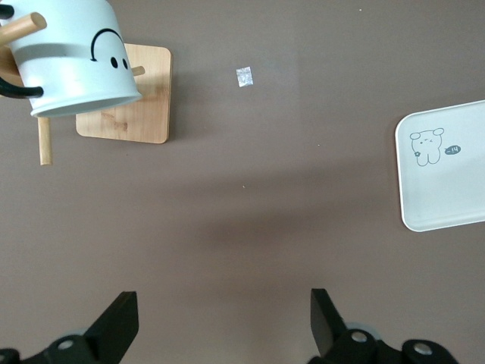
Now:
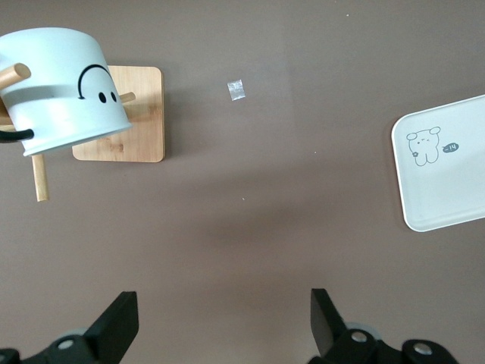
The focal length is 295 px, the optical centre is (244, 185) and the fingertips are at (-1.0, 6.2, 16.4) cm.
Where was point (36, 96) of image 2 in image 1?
[49, 53]
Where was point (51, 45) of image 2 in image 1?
[68, 3]
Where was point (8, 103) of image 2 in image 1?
[19, 60]
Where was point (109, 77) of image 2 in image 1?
[122, 44]
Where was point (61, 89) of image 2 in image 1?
[74, 48]
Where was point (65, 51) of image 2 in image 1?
[81, 11]
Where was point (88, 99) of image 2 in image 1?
[100, 62]
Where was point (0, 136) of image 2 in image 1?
[10, 89]
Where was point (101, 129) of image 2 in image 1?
[110, 93]
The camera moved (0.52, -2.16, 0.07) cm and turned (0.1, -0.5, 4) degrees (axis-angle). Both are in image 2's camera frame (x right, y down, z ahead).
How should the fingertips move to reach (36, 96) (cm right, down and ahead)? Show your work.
Same point in image 1: (49, 53)
Lens distortion: small
Corrected for the turn = (49, 53) rotated by (-0.1, 0.5, -4) degrees = (44, 68)
Parallax in y = 68 - 96 = -28 px
Pixels from centre = 68 - 185 = -117 px
Depth = (focal length · move down - pixels from centre · move ahead) / parallax = (295 · (-2.16) - (-117) · 0.07) / (-28) = (-637.2 - (-8.19)) / (-28) = -629.01 / (-28) = 22.5 cm
Right of the camera ≈ -16.1 cm
Down from the camera ≈ -6.8 cm
Offset = (right, down, depth) - fingertips = (-16.1, -6.8, 22.5) - (-1.0, 6.2, 16.4) = (-15.1, -13.0, 6.1) cm
Between the fingers? no
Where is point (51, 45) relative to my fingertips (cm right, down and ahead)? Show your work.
Same point in image 1: (68, 3)
Lens distortion: small
Corrected for the turn = (68, 3) rotated by (-0.1, 0.5, -4) degrees = (60, 17)
Parallax in y = 17 - 45 = -28 px
Pixels from centre = 17 - 185 = -168 px
Depth = (focal length · move down - pixels from centre · move ahead) / parallax = (295 · (-2.16) - (-168) · 0.07) / (-28) = (-637.2 - (-11.76)) / (-28) = -625.44 / (-28) = 22.3 cm
Right of the camera ≈ -14.8 cm
Down from the camera ≈ -10.7 cm
Offset = (right, down, depth) - fingertips = (-14.8, -10.7, 22.3) - (-1.0, 6.2, 16.4) = (-13.8, -16.9, 5.9) cm
Between the fingers? no
